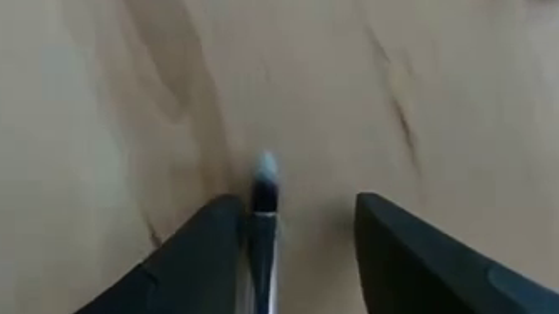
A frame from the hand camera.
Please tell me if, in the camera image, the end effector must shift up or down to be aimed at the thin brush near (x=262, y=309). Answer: down
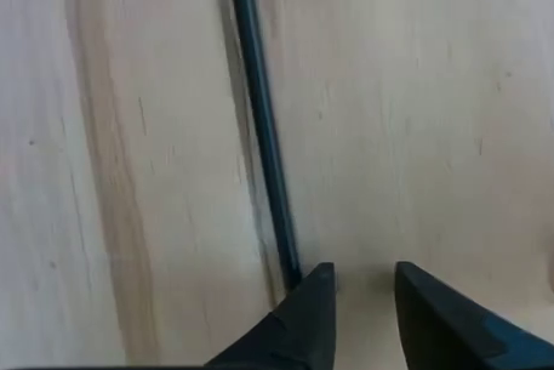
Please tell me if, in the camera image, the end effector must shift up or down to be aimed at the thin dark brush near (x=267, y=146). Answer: up
